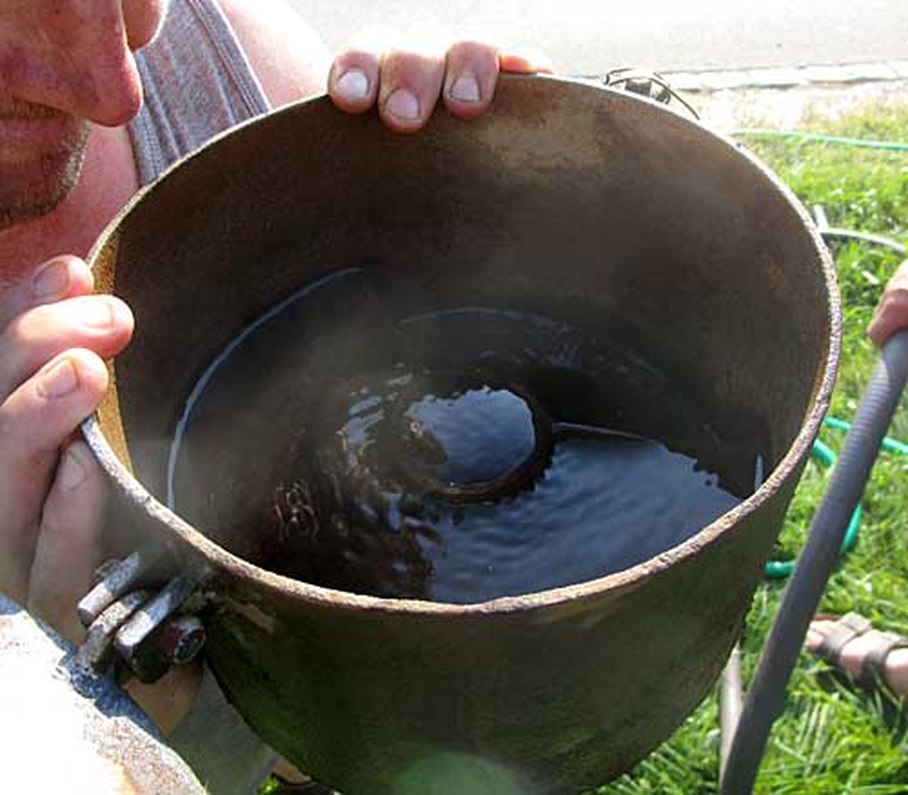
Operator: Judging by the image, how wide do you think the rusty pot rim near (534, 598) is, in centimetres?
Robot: 25.5 cm.
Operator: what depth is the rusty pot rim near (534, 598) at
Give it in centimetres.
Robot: 55.0 cm.
